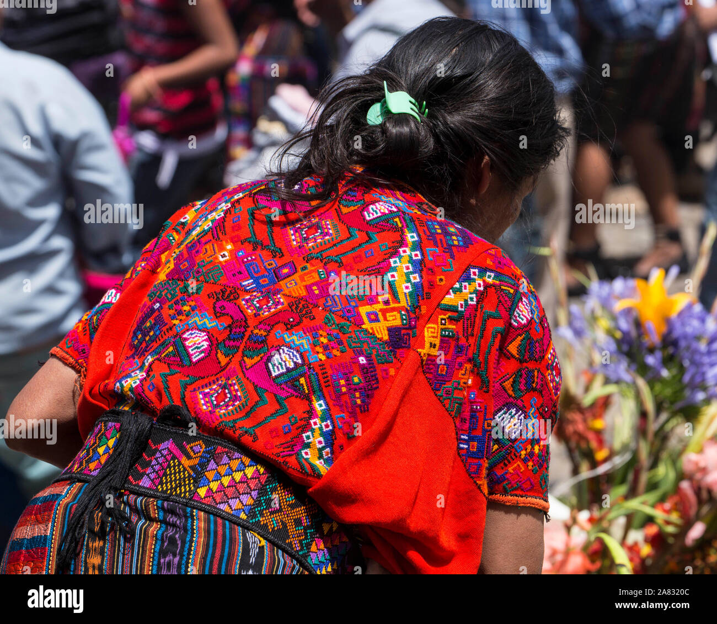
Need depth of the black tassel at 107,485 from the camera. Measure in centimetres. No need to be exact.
124 cm.
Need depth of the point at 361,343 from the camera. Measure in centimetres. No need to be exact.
124 cm.
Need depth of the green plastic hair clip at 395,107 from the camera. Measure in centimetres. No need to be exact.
134 cm.
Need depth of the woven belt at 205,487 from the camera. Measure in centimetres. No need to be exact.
123 cm.
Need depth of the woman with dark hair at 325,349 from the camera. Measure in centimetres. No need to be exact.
124 cm.
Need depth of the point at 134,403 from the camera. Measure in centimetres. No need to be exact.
129 cm.
